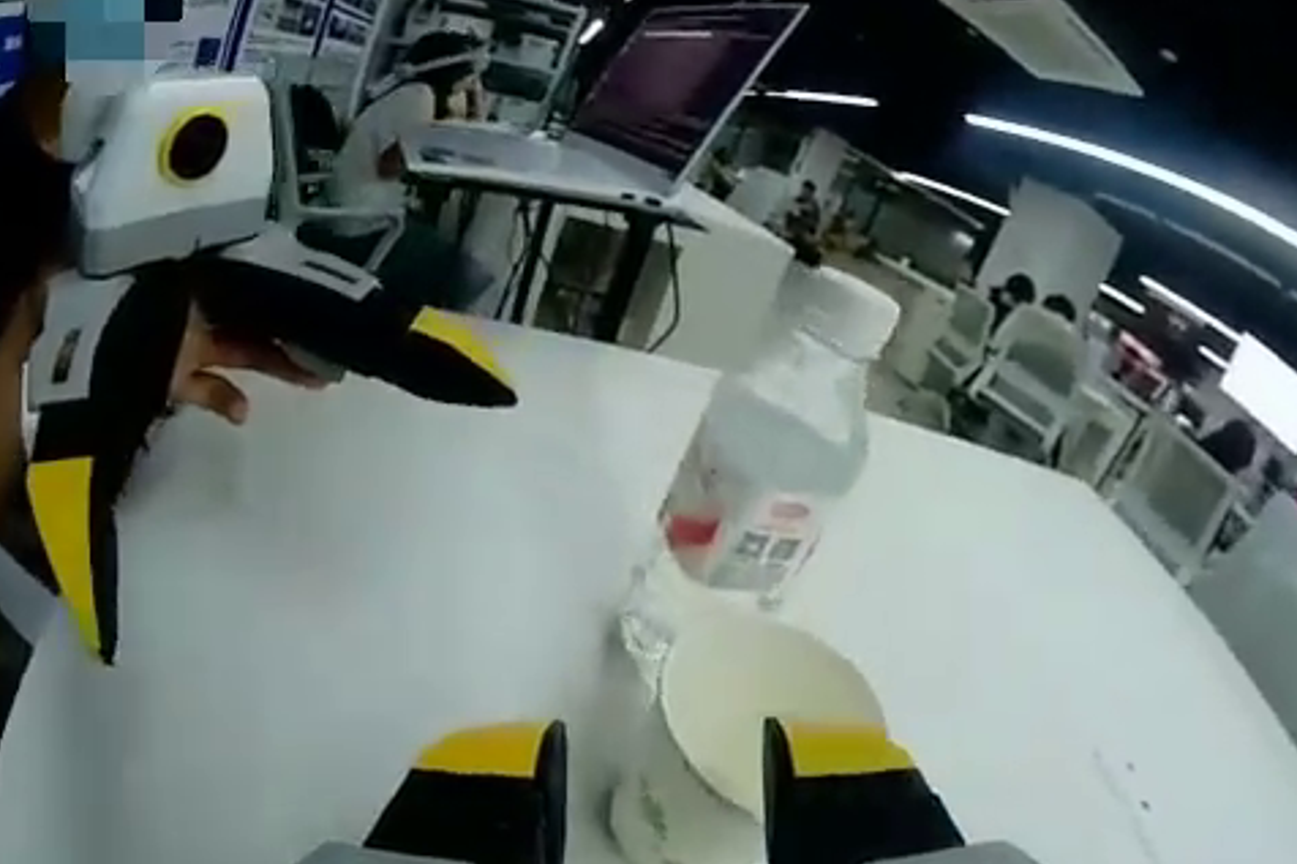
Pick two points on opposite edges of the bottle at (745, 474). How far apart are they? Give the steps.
True span ≈ 5.1 cm
Edge pixels: (690, 447), (826, 515)
Apparent span = √((826 - 690)² + (515 - 447)²) = 152 px
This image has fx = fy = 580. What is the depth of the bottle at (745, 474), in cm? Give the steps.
Distance from the camera = focal length × true span / apparent span = 580 × 5.1 / 152 = 19.5 cm
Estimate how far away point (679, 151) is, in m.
0.478
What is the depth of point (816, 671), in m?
0.162
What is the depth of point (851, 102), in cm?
417.3
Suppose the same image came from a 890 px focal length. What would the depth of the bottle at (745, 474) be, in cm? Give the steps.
Distance from the camera = focal length × true span / apparent span = 890 × 5.1 / 152 = 29.9 cm
